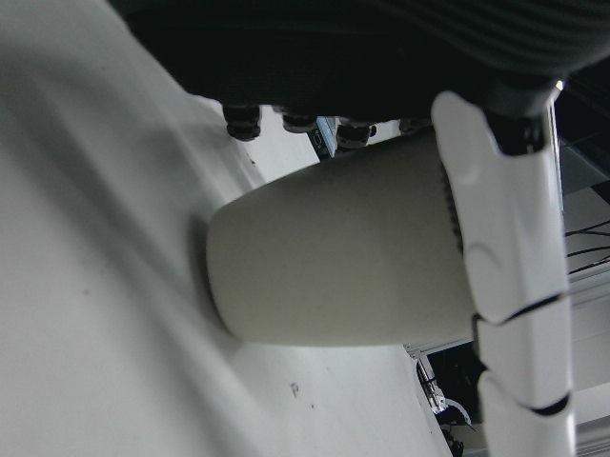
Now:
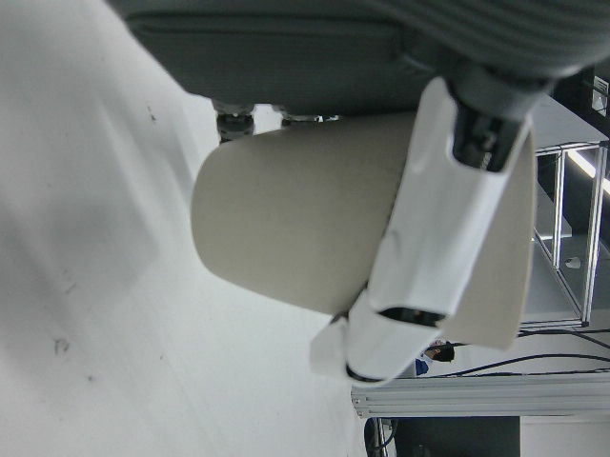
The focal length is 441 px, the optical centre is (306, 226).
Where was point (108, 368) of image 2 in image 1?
[314, 393]
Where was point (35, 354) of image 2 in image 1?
[288, 402]
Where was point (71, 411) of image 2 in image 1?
[315, 437]
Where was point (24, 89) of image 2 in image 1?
[204, 183]
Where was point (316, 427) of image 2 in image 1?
[398, 380]
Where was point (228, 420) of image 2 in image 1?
[366, 400]
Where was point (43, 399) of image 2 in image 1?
[304, 435]
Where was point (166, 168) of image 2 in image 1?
hidden
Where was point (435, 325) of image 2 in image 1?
on the gripper
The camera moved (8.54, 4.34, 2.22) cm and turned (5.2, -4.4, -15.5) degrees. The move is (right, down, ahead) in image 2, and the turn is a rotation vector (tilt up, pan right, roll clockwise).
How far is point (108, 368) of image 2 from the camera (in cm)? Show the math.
Match in image 1: (314, 393)
Lens distortion: small
Without the rotation = (314, 393) rotated by (-5.2, 4.4, 15.5) degrees = (296, 441)
Disparity in x = 296 - 108 = 188 px
Pixels from centre = 296 - 306 = -10 px
Depth = (focal length × move right - pixels from centre × move ahead) / disparity = (441 × 8.54 - (-10) × 2.22) / 188 = (3766.14 - (-22.2)) / 188 = 3788.34 / 188 = 20.2 cm
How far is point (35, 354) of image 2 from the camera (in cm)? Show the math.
Match in image 1: (288, 402)
Lens distortion: small
Without the rotation = (288, 402) rotated by (-5.2, 4.4, 15.5) degrees = (268, 442)
Disparity in x = 268 - 35 = 233 px
Pixels from centre = 268 - 306 = -38 px
Depth = (focal length × move right - pixels from centre × move ahead) / disparity = (441 × 8.54 - (-38) × 2.22) / 233 = (3766.14 - (-84.36)) / 233 = 3850.5 / 233 = 16.5 cm
